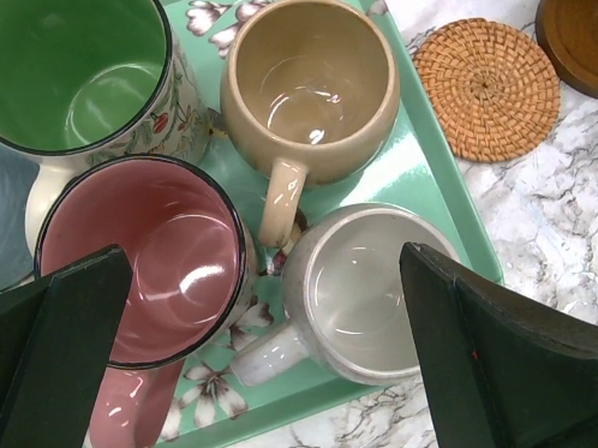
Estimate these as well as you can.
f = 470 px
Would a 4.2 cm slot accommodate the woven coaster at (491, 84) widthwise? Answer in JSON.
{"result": false}
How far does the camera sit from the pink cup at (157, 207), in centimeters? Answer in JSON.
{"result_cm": 27.5}
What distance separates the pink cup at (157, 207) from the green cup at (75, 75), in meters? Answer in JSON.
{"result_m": 0.103}
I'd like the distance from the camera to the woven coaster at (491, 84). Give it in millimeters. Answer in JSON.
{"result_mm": 330}
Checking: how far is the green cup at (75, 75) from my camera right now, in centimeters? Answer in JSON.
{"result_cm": 29.6}
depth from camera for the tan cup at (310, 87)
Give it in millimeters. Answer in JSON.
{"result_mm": 311}
